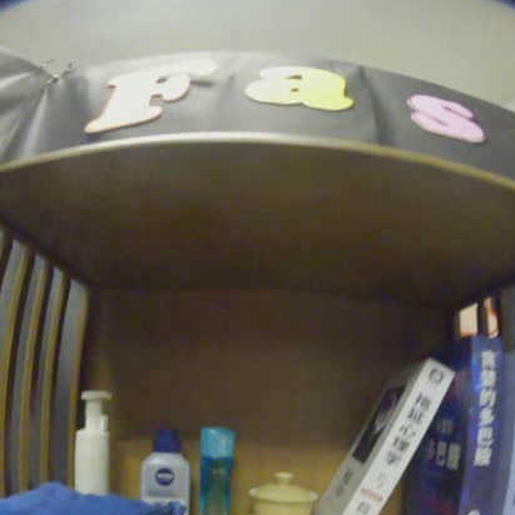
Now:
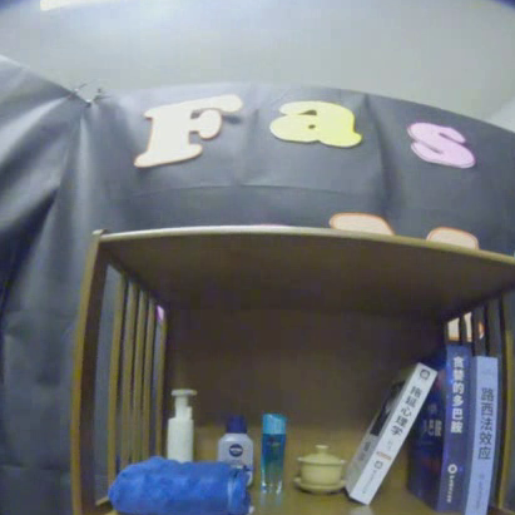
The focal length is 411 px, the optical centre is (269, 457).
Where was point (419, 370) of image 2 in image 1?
[428, 370]
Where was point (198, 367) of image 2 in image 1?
[127, 365]
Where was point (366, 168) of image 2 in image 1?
[356, 133]
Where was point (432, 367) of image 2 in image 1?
[448, 366]
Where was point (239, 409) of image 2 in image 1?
[178, 420]
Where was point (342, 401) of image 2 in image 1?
[318, 414]
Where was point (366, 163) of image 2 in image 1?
[357, 128]
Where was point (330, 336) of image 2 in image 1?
[303, 324]
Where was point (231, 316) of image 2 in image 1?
[173, 296]
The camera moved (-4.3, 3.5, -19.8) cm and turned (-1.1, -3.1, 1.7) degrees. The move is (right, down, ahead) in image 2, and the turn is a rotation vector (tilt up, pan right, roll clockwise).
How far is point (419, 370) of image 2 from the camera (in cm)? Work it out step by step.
Match in image 1: (428, 370)
Lens distortion: too large to triangulate
Depth by eye ≈ 58.1 cm
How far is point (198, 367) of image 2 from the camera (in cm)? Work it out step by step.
Match in image 1: (127, 365)
Lens distortion: too large to triangulate
Depth by eye ≈ 75.3 cm
